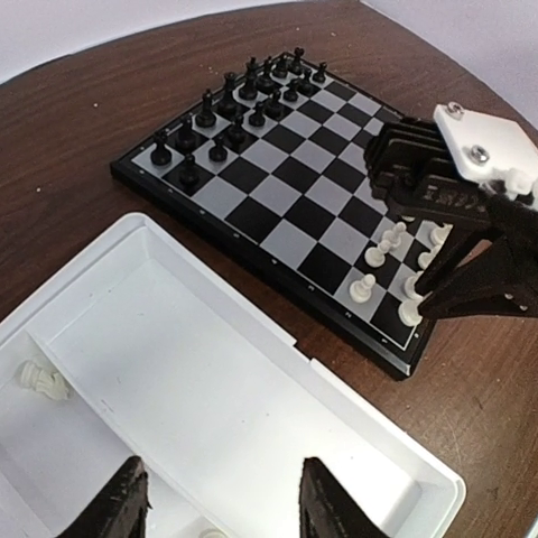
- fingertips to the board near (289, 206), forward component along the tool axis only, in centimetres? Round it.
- About 22 cm along the axis.
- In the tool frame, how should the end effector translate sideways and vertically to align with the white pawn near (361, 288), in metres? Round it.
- The alignment correction needed for the white pawn near (361, 288) in the tool frame is 0.09 m to the right and 0.02 m down.
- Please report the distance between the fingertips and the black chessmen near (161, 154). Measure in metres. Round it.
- That's about 0.26 m.
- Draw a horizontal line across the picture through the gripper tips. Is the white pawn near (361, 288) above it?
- Yes.
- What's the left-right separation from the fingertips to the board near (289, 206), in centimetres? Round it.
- Something like 5 cm to the right.
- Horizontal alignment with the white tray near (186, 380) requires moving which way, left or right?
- Going by the photo, left.
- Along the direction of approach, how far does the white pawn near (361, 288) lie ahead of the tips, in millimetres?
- 162 mm.
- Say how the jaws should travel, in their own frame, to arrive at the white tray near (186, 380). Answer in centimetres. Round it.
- It's 2 cm to the left, 7 cm down and 12 cm forward.
